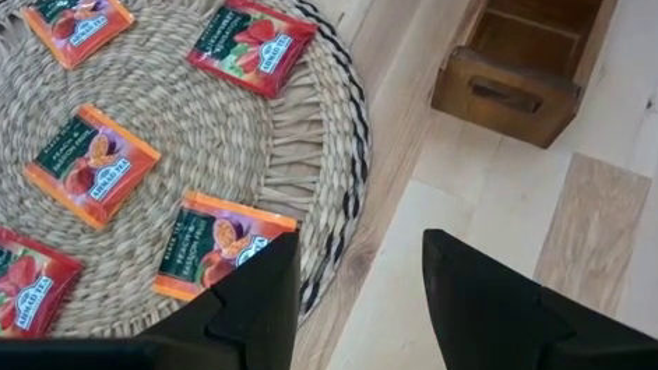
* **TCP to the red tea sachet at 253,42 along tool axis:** 9.4 inches.
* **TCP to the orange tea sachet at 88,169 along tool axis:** 7.4 inches.
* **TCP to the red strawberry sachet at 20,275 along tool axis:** 5.9 inches.
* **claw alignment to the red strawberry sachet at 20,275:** Left: 8.0 inches; down: 4.0 inches.
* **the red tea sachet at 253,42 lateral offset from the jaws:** Left: 2.4 inches.
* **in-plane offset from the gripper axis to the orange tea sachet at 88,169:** Left: 6.6 inches; down: 1.8 inches.
